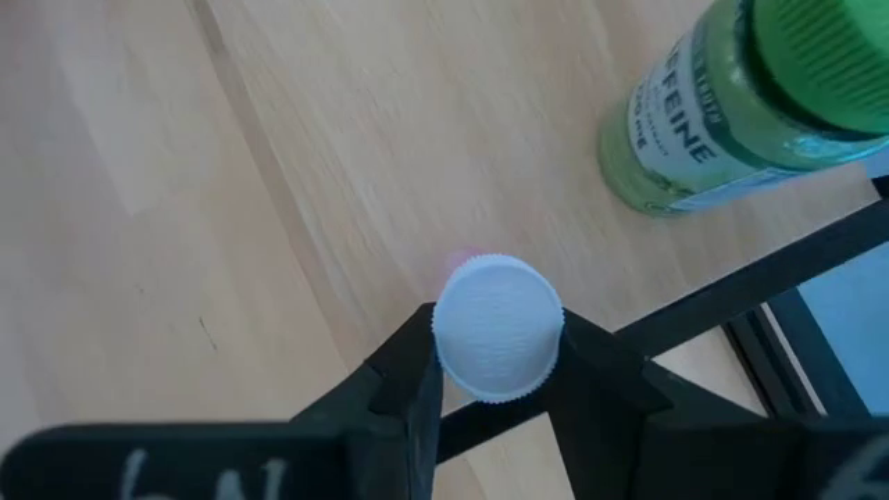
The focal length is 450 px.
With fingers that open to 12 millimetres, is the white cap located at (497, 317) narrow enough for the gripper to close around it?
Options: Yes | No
No
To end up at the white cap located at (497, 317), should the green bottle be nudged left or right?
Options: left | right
left
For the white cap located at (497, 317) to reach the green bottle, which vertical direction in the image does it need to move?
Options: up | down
up
